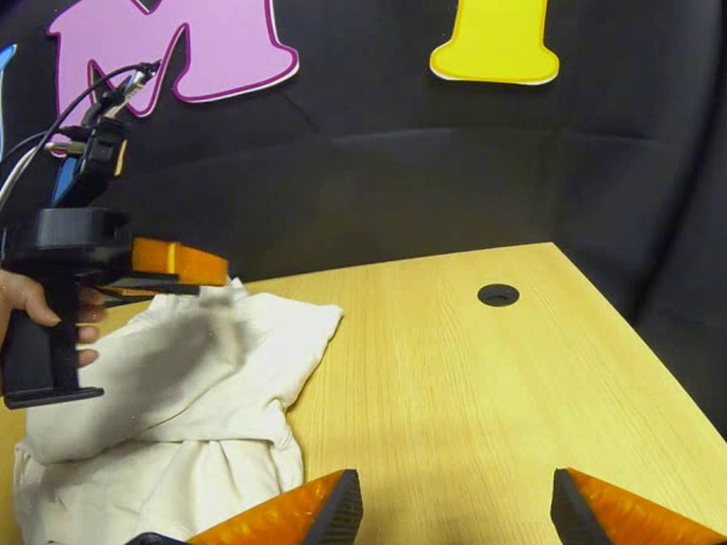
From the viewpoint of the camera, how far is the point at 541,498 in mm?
235

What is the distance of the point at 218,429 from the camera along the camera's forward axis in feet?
1.147

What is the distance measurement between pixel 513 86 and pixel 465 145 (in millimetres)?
121

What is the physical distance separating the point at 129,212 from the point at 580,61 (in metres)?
0.719

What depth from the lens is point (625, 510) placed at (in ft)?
0.258

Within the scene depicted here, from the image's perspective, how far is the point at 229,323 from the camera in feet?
1.753

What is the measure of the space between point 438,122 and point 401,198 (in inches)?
5.39

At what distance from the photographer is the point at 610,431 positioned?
272mm

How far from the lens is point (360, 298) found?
562mm

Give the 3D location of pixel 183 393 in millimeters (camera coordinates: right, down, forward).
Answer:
(-223, 153, 413)

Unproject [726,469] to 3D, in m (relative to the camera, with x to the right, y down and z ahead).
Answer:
(0.306, 0.191, 0.182)

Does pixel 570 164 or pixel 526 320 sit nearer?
pixel 526 320

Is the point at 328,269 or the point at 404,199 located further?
the point at 328,269

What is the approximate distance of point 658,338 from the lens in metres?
0.554

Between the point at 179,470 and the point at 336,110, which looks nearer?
the point at 179,470

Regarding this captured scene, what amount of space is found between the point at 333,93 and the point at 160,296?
496 mm

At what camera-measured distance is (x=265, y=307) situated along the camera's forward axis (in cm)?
55.5

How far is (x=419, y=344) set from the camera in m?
0.447

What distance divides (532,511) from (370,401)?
8.01 inches

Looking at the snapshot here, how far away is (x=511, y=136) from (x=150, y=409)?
627 millimetres

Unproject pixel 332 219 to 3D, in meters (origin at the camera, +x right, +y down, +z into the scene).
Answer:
(-0.048, -0.090, 0.584)

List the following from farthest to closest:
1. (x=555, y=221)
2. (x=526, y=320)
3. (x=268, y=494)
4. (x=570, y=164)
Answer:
1. (x=555, y=221)
2. (x=570, y=164)
3. (x=526, y=320)
4. (x=268, y=494)

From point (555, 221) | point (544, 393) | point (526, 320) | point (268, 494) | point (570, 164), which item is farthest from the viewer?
point (555, 221)
